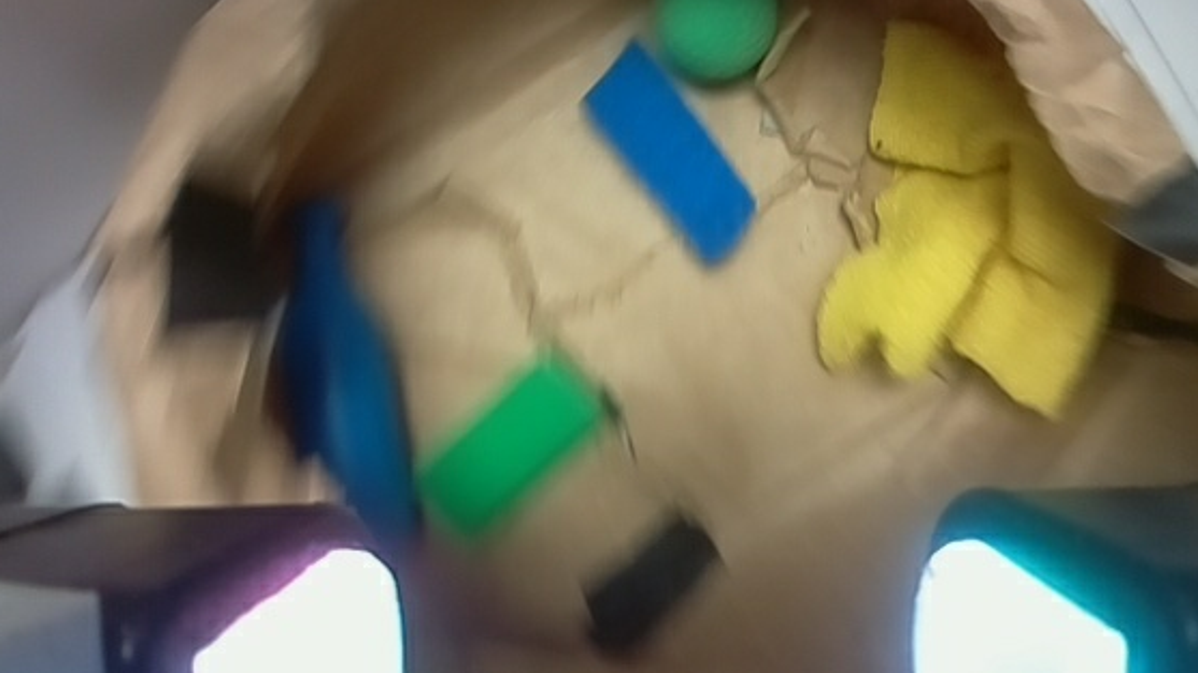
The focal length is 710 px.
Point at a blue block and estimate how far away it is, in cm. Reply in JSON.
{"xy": [667, 151], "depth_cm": 22.5}
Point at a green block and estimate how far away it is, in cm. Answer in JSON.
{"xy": [515, 446], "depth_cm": 22.3}
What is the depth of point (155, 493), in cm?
13.7
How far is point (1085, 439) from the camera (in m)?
0.192
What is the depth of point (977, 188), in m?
0.212
